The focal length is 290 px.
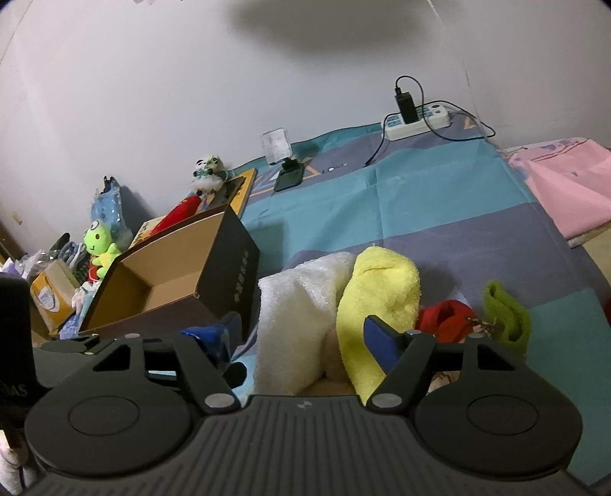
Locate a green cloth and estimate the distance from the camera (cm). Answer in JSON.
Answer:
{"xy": [504, 317], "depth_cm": 18.3}

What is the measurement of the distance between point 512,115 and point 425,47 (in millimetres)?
311

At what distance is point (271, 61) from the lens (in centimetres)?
56.9

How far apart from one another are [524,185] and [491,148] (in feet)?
0.41

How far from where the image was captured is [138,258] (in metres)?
0.51

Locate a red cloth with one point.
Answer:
(447,313)

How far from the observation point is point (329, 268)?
0.819 ft

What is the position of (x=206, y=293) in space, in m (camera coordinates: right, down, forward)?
(-0.113, 0.049, 0.307)

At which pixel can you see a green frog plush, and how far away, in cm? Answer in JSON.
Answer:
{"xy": [99, 244], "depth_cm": 70.9}

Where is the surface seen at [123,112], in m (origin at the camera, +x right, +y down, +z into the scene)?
(-0.556, -0.421, 0.659)

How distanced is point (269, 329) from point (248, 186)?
56.7 cm

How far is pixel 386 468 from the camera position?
40 millimetres

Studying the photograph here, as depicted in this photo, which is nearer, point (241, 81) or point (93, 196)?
point (241, 81)

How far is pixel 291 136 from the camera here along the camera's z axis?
2.333ft

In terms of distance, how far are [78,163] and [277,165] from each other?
79.3 centimetres

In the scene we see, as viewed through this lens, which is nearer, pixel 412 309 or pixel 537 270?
pixel 412 309

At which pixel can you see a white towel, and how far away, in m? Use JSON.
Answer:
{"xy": [298, 305], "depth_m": 0.219}

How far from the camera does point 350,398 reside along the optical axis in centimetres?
6.3

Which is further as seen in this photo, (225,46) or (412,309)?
(225,46)

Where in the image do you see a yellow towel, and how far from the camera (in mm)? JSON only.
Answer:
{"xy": [382, 290], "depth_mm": 207}

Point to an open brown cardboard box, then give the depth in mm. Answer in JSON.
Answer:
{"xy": [214, 267], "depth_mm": 340}

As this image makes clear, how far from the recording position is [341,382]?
217 mm

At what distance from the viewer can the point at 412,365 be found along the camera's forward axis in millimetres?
77
